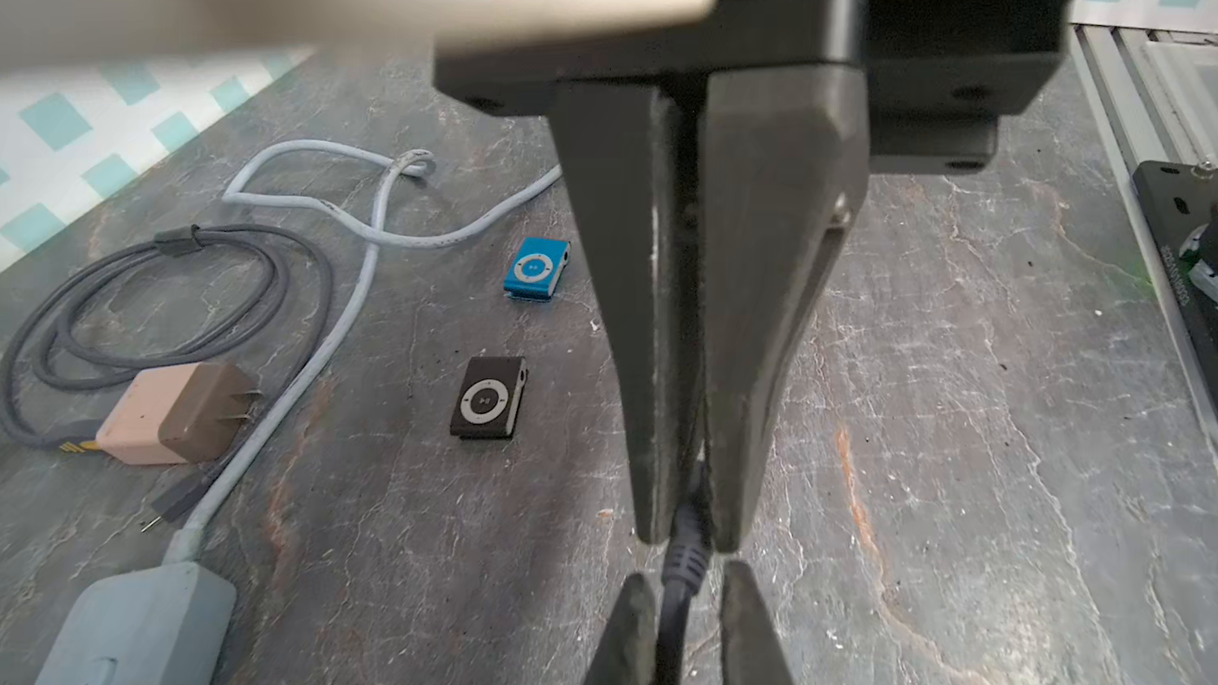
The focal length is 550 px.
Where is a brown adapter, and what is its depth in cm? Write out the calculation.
Position in the image: (177, 417)
Endpoints: (171, 366), (178, 463)
Span in the image = sqrt((178 - 171)^2 + (463 - 366)^2) = 97 px
Physical span ≈ 4.5 cm
Depth = focal length * physical span / span in the image = 550 * 4.5 / 97 = 25.5 cm
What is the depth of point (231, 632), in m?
0.219
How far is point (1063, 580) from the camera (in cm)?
21.9
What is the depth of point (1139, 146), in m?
0.396
